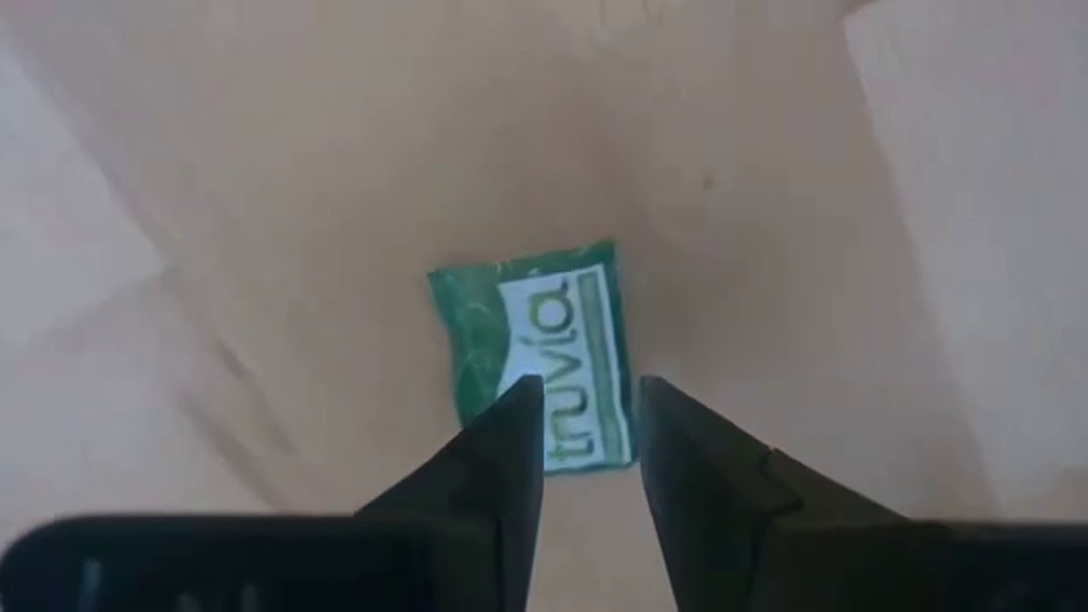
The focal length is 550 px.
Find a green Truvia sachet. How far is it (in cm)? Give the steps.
Pixel: (531, 311)
Edges: (521, 259), (557, 472)
Span in pixels = sqrt((557 - 521)^2 + (472 - 259)^2) = 216 px
Real span ≈ 4.6 cm
Distance from the camera = focal length * real span / span in pixels = 550 * 4.6 / 216 = 11.7 cm
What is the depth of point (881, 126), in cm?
10.4
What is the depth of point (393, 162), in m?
0.112
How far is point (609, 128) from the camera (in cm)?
10.7
